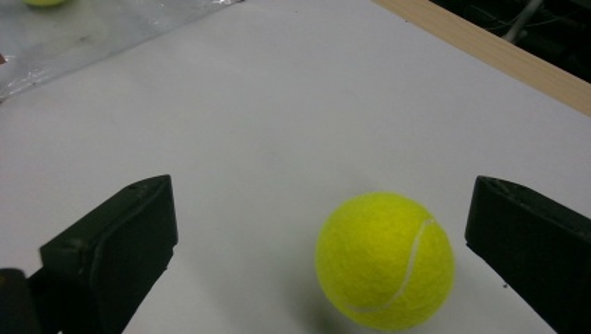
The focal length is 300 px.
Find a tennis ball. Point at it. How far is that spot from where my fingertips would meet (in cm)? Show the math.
Where the fingertips would meet: at (318, 184), depth: about 11.2 cm
Tennis ball: at (385, 255), depth: about 12.5 cm
Forward = object depth - fingertip depth = 12.5 - 11.2 = 1.3 cm
Right of the fingertips: about 2.8 cm
Down from the fingertips: about 3.0 cm
Straight-line distance = sqrt(forward^2 + right^2 + down^2) = sqrt(1.3^2 + 2.8^2 + 3.0^2) = 4.3 cm
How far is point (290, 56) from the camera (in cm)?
28.5
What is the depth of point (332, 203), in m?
0.206
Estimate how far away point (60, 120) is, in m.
0.229
